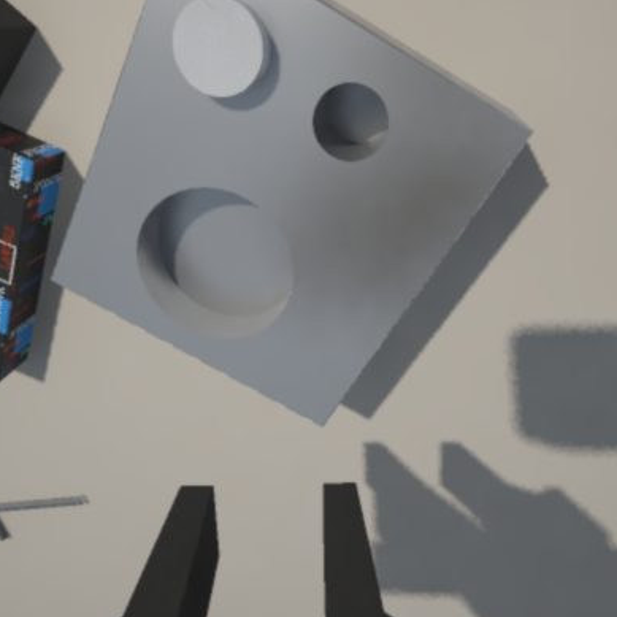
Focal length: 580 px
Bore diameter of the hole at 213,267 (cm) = 4.4 cm
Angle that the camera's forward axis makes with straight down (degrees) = 28°
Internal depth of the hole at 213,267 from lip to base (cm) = 1.4 cm
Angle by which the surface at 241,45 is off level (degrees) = 0°
